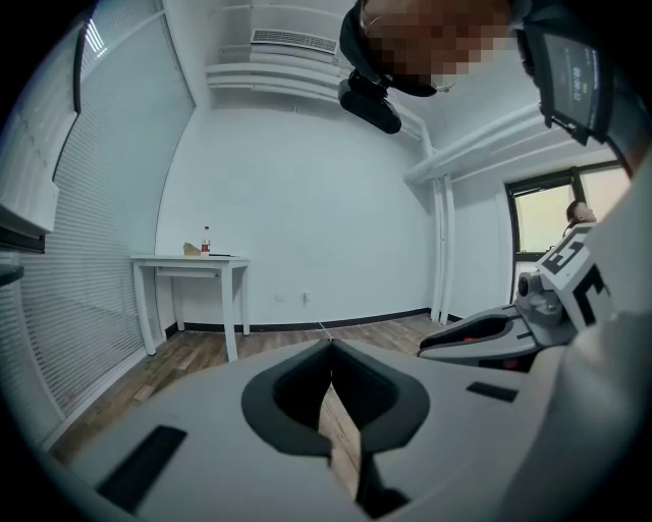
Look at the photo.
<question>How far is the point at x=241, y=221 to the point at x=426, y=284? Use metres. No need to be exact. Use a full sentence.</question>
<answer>A straight line from the point at x=241, y=221 to the point at x=426, y=284 would be 2.5 m long.</answer>
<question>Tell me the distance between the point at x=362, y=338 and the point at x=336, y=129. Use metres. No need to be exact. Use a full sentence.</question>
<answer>Going straight from the point at x=362, y=338 to the point at x=336, y=129 covers 2.5 m.</answer>
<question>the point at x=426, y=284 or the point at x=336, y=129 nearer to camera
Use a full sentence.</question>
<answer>Of the two, the point at x=426, y=284 and the point at x=336, y=129, the one nearest the camera is the point at x=336, y=129.</answer>
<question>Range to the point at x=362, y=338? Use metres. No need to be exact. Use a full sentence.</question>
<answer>The point at x=362, y=338 is at a depth of 1.4 m.</answer>
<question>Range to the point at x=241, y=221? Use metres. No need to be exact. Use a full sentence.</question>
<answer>The camera is separated from the point at x=241, y=221 by 1.3 m.</answer>
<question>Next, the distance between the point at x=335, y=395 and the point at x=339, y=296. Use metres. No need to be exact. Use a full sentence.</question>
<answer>The straight-line distance between the point at x=335, y=395 and the point at x=339, y=296 is 1.0 m.</answer>
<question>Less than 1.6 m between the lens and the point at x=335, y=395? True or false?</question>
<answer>true</answer>
